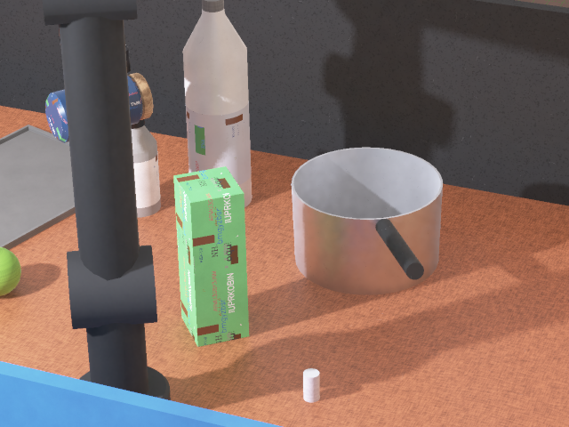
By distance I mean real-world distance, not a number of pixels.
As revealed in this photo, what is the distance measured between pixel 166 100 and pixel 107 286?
0.921m

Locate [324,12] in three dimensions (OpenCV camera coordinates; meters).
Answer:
(0.059, -0.300, 2.742)

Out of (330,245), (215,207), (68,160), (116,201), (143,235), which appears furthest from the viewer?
(68,160)

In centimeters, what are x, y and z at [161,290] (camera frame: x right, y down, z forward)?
(-16.2, 10.1, 241.6)

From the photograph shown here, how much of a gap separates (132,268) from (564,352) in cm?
57.0

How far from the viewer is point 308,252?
2408 mm

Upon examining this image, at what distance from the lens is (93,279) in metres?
2.048

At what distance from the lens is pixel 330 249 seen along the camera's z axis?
2376 mm

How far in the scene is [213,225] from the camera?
222.1cm

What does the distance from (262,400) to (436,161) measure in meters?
0.713

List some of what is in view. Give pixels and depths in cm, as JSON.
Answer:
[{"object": "pot", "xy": [366, 242], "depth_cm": 235.4}, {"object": "box", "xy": [212, 255], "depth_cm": 224.0}]

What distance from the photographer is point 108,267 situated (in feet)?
6.700

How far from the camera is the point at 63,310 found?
2379 mm

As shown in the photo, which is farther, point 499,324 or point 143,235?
point 143,235

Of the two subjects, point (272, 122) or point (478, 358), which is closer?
point (478, 358)

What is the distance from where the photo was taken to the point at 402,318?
2346 millimetres

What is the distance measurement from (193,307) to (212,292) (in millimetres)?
35

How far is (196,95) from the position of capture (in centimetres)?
251.1
